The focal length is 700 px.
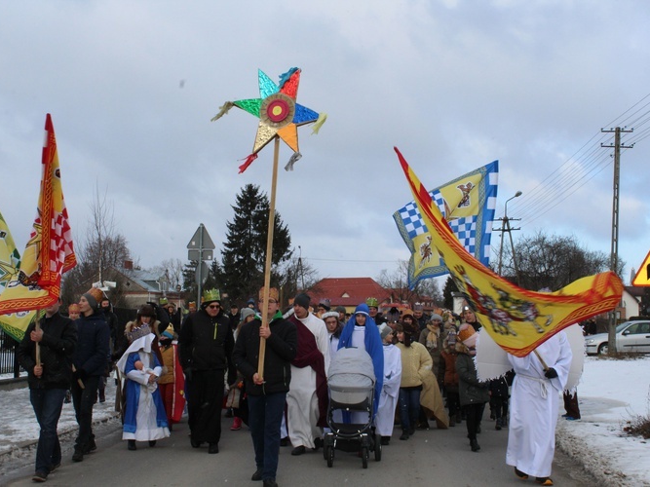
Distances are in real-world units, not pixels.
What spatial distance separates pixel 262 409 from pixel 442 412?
4842 mm

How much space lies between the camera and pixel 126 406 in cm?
908

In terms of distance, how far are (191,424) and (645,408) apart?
7628 millimetres

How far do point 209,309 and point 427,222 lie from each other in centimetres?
381

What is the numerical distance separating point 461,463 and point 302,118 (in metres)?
4.48

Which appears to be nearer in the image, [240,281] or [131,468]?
[131,468]

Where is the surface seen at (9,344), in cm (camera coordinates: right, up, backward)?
(-706, -225, -1549)

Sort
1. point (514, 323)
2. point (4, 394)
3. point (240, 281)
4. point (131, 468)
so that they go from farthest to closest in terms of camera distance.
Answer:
point (240, 281), point (4, 394), point (131, 468), point (514, 323)

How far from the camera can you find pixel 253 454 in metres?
8.78

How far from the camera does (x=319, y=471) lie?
7.74m

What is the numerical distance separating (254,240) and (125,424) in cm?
4664

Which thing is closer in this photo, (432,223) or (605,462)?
(432,223)

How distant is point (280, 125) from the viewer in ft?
26.2

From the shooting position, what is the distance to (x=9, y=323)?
436 inches

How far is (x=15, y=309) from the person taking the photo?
7250 millimetres

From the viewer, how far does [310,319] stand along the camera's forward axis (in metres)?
8.89

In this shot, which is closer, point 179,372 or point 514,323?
point 514,323

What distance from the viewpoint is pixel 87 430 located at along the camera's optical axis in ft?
27.3

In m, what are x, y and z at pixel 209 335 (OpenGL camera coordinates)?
(-1.52, -1.21, -9.12)

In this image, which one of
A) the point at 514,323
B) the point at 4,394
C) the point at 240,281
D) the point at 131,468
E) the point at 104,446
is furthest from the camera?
the point at 240,281

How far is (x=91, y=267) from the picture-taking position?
29.7 metres

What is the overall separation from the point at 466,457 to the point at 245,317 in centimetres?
505

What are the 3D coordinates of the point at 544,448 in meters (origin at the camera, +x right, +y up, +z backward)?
(2.26, -2.12, -7.24)
